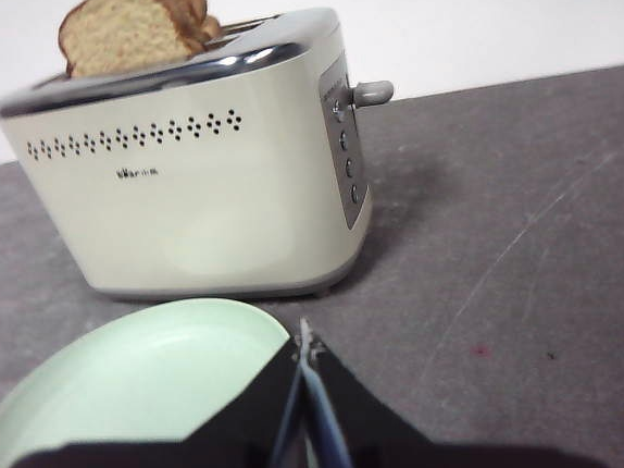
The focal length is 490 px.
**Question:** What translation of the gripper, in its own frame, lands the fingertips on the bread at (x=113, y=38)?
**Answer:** left 12.7 cm; up 8.7 cm; forward 24.5 cm

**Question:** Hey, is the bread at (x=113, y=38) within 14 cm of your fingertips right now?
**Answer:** no

